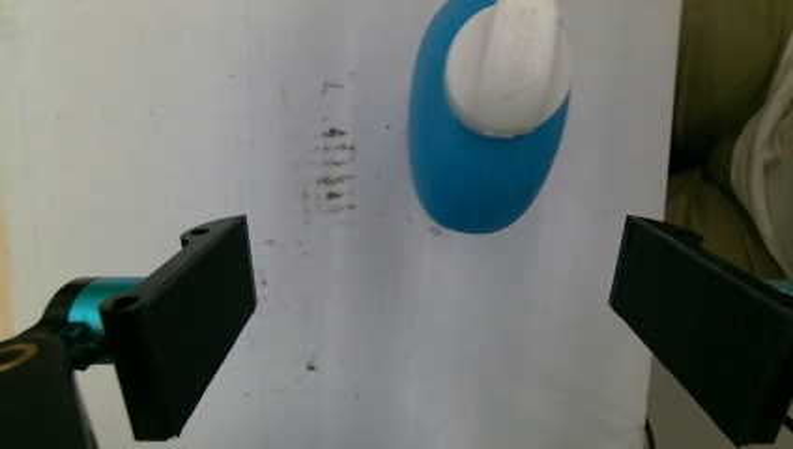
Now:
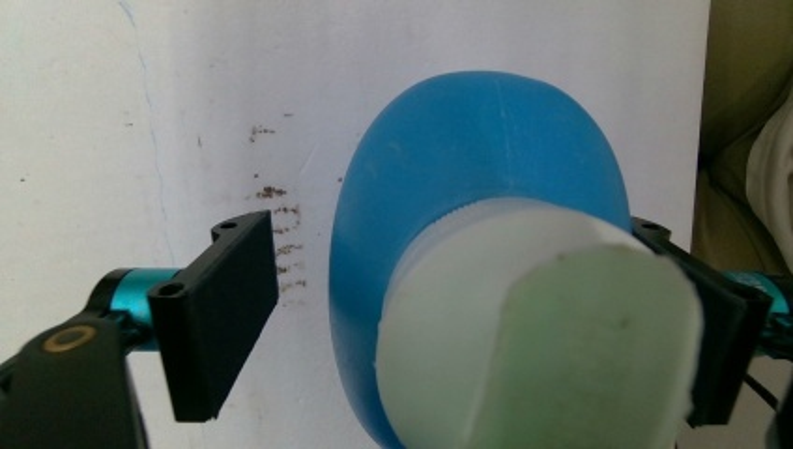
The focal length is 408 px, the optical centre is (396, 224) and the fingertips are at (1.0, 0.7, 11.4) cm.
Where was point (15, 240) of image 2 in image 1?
[138, 159]
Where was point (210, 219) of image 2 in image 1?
[285, 152]
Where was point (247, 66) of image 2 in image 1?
[326, 36]
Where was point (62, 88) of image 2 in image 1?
[189, 46]
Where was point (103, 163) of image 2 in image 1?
[210, 104]
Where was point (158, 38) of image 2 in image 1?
[263, 12]
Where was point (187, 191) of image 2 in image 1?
[271, 129]
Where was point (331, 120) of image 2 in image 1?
[385, 80]
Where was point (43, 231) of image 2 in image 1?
[159, 153]
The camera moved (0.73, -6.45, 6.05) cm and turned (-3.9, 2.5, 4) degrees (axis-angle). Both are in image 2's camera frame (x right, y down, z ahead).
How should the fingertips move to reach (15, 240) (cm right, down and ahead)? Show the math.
Same point in image 1: (138, 159)
Lens distortion: small
Without the rotation = (138, 159) rotated by (3.9, -2.5, -4) degrees = (104, 147)
Parallax in y = 147 - 240 = -93 px
Pixels from centre = 147 - 224 = -77 px
Depth = (focal length × move down - pixels from centre × move ahead) / parallax = (408 × (-6.45) - (-77) × 6.05) / (-93) = (-2631.6 - (-465.85)) / (-93) = -2165.75 / (-93) = 23.3 cm
Right of the camera ≈ -22.0 cm
Down from the camera ≈ 0.9 cm
Offset = (right, down, depth) - fingertips = (-22.0, 0.9, 23.3) - (1.0, 0.7, 11.4) = (-23.0, 0.2, 11.9) cm
Is that point where the fingertips would close? no
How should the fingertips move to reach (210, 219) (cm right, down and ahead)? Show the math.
Same point in image 1: (285, 152)
Lens distortion: small
Without the rotation = (285, 152) rotated by (3.9, -2.5, -4) degrees = (258, 131)
Parallax in y = 131 - 219 = -88 px
Pixels from centre = 131 - 224 = -93 px
Depth = (focal length × move down - pixels from centre × move ahead) / parallax = (408 × (-6.45) - (-93) × 6.05) / (-88) = (-2631.6 - (-562.65)) / (-88) = -2068.95 / (-88) = 23.5 cm
Right of the camera = (x - centre x) × depth / focal length = (210 - 396) × 23.5 / 408 = -10.7 cm
Down from the camera = (y - centre y) × depth / focal length = (219 - 224) × 23.5 / 408 = -0.3 cm
Offset = (right, down, depth) - fingertips = (-10.7, -0.3, 23.5) - (1.0, 0.7, 11.4) = (-11.7, -1.0, 12.1) cm
Is that point where the fingertips would close? no
